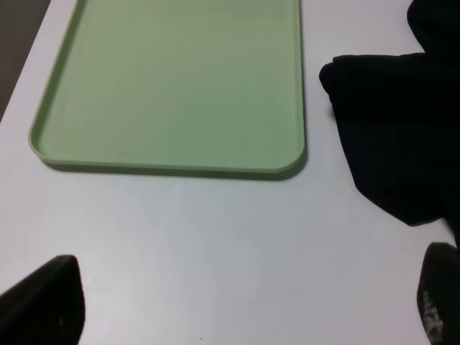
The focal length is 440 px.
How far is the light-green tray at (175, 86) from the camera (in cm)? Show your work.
Physical size ~ 27.1 cm
Edge pixels: (47, 87), (302, 87)
Size in pixels = 302 - 47 = 255 px
Distance = focal length * physical size / size in pixels = 440 * 27.1 / 255 = 46.8 cm
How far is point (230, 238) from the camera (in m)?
0.383
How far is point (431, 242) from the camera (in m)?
0.381
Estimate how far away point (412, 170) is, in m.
0.406
